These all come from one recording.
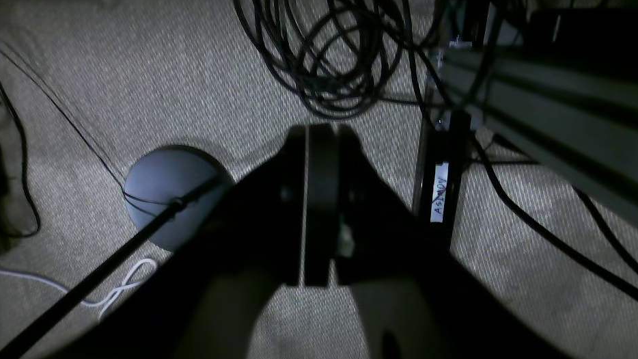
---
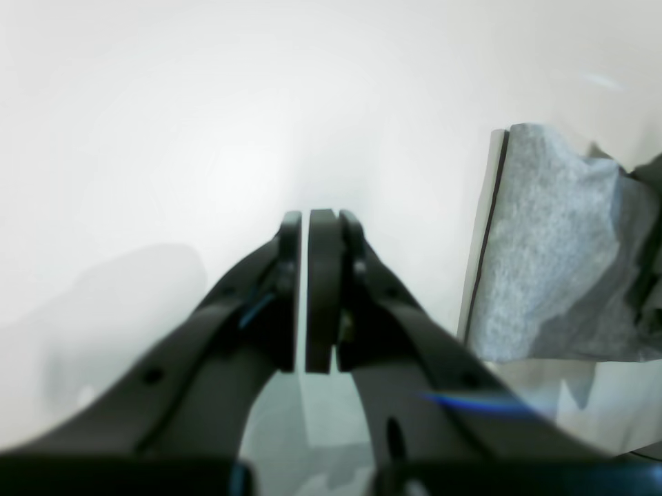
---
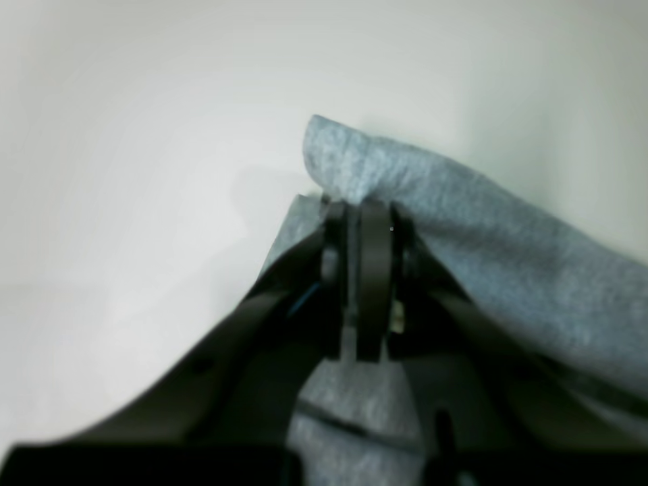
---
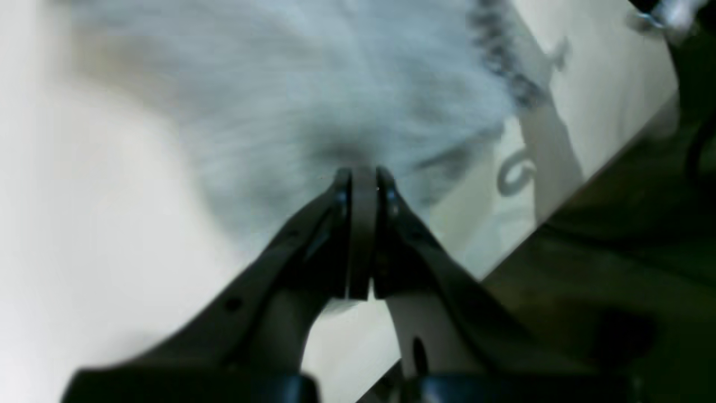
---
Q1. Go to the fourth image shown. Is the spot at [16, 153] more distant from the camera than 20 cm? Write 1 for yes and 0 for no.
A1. 0

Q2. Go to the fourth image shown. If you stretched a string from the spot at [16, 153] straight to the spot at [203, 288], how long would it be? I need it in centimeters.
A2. Looks like 9.3 cm.

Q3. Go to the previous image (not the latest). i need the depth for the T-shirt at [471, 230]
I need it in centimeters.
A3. Looks like 14.7 cm.

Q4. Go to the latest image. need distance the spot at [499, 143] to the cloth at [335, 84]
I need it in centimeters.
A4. 14.0 cm

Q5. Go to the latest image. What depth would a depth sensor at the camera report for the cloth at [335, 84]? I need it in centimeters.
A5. Estimated at 18.0 cm.

